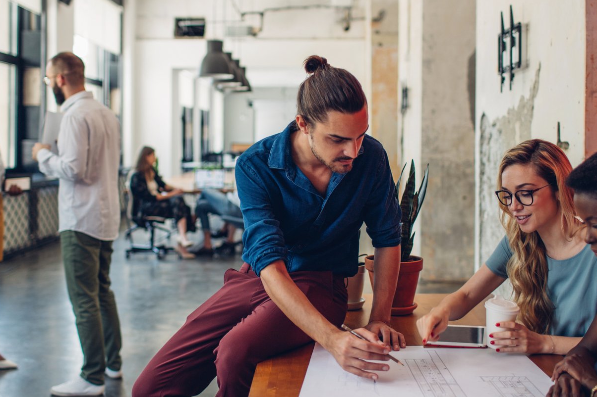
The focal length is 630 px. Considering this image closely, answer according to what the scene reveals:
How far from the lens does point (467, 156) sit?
16.4ft

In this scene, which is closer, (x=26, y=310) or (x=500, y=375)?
(x=500, y=375)

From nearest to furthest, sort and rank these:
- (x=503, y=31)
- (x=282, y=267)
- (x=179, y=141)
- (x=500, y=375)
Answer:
1. (x=500, y=375)
2. (x=282, y=267)
3. (x=503, y=31)
4. (x=179, y=141)

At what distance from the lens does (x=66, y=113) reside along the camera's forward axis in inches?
110

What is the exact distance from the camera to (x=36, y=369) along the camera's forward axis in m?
3.17

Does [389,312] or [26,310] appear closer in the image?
[389,312]

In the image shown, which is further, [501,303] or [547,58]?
[547,58]

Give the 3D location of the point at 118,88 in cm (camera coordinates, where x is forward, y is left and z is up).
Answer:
(1038, 299, 183)

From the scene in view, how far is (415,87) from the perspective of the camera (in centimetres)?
521

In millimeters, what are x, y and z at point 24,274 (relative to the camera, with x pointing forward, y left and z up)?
(5479, 2394, -663)

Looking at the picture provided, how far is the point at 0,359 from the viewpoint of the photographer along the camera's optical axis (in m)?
3.16

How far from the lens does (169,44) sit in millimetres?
10854

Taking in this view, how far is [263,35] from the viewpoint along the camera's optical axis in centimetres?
1101

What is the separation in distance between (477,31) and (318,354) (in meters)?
2.52

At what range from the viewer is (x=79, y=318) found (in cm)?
278

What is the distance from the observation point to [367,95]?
10.3m

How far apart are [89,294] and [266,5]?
9.02 metres

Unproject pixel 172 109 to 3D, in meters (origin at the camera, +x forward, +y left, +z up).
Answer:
(10.95, 2.20, 1.56)

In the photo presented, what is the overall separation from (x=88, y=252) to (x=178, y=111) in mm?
8787

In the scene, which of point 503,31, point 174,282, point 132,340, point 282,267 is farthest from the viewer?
point 174,282

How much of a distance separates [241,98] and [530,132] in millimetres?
19088

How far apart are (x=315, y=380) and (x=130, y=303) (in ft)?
11.8

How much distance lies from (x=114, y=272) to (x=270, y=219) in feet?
14.7
